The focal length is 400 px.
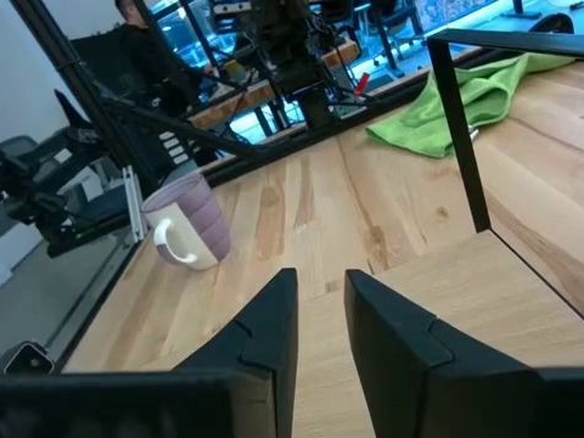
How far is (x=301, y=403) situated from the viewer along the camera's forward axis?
0.223 m

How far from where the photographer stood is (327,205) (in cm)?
51.0

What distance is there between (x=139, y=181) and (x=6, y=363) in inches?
16.94

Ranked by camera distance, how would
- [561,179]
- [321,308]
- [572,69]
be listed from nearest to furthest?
[321,308] → [561,179] → [572,69]

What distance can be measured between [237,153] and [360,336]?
2.266 ft

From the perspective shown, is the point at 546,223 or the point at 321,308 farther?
the point at 546,223

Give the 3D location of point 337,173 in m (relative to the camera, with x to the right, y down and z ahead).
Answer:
(0.067, -0.067, 0.579)

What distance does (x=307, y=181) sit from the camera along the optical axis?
603mm

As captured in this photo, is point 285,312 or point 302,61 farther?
point 302,61

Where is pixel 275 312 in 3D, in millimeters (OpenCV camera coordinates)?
(-3, 18, 77)

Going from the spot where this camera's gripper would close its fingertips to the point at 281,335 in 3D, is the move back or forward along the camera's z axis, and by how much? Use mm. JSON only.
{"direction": "back", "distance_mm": 41}

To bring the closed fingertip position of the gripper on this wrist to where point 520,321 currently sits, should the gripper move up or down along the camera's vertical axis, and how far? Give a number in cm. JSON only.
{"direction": "down", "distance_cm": 3.5}

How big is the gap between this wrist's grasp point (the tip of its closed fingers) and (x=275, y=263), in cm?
33.9

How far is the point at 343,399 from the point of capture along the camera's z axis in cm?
21.2

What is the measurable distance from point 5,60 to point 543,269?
4796 millimetres

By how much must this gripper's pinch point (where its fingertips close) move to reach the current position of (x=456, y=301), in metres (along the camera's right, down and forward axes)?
(0.087, 0.030, 0.124)

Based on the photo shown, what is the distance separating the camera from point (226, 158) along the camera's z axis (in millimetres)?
841

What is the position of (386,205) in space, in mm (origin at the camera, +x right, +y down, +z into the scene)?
(107, -16, 448)

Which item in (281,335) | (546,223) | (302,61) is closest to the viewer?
(281,335)

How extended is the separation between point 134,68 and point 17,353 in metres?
2.337

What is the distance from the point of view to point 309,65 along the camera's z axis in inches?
25.68

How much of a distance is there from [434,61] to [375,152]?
1.212ft

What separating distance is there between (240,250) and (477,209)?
312mm

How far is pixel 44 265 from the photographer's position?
12.463 ft

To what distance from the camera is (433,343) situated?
67 mm

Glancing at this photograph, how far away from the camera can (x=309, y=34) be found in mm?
549

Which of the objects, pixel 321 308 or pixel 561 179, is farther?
pixel 561 179
